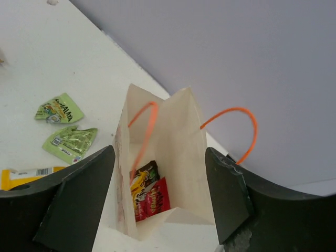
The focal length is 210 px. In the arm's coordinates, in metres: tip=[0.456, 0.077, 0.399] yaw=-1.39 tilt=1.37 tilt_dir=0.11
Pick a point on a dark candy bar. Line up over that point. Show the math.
Dark candy bar: pixel (143, 176)
Going straight down, the gripper lands at: (109, 206)
Error right in the picture: about 0.067 m
Error up in the picture: about 0.068 m
Picture right, in the arm's axes = (cos(yaw), sin(yaw)) = (cos(-1.39), sin(-1.39)) = (0.180, -0.984)
Picture up, in the arm's axes = (-sin(yaw), cos(yaw)) = (0.984, 0.180)
Move = error right * picture right + error up * picture up = 0.067 * (0.180, -0.984) + 0.068 * (0.984, 0.180) = (0.079, -0.054) m
Goal = tip + move = (0.456, 0.077) + (0.079, -0.054) = (0.535, 0.023) m
Length of the move = sqrt(0.079^2 + (-0.054)^2) = 0.096 m
Lined up before the move (within 0.02 m)? 0.096 >= 0.02, so no
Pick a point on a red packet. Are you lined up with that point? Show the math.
Red packet: pixel (155, 201)
Going straight down, the gripper lands at: (109, 206)
Error right in the picture: about 0.098 m
Error up in the picture: about 0.010 m
Picture right, in the arm's axes = (cos(yaw), sin(yaw)) = (cos(-1.39), sin(-1.39)) = (0.180, -0.984)
Picture up, in the arm's axes = (-sin(yaw), cos(yaw)) = (0.984, 0.180)
Move = error right * picture right + error up * picture up = 0.098 * (0.180, -0.984) + 0.010 * (0.984, 0.180) = (0.027, -0.095) m
Goal = tip + move = (0.456, 0.077) + (0.027, -0.095) = (0.483, -0.018) m
Length of the move = sqrt(0.027^2 + (-0.095)^2) = 0.099 m
Lined up (within 0.02 m)? 0.099 >= 0.02, so no
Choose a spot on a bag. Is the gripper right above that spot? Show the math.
Bag: pixel (181, 136)
Going straight down, the gripper lands at: (109, 206)
Error right in the picture: about 0.097 m
Error up in the picture: about 0.105 m
Picture right, in the arm's axes = (cos(yaw), sin(yaw)) = (cos(-1.39), sin(-1.39)) = (0.180, -0.984)
Picture up, in the arm's axes = (-sin(yaw), cos(yaw)) = (0.984, 0.180)
Move = error right * picture right + error up * picture up = 0.097 * (0.180, -0.984) + 0.105 * (0.984, 0.180) = (0.121, -0.077) m
Goal = tip + move = (0.456, 0.077) + (0.121, -0.077) = (0.577, 0.000) m
Length of the move = sqrt(0.121^2 + (-0.077)^2) = 0.143 m
Lined up (within 0.02 m)? 0.143 >= 0.02, so no
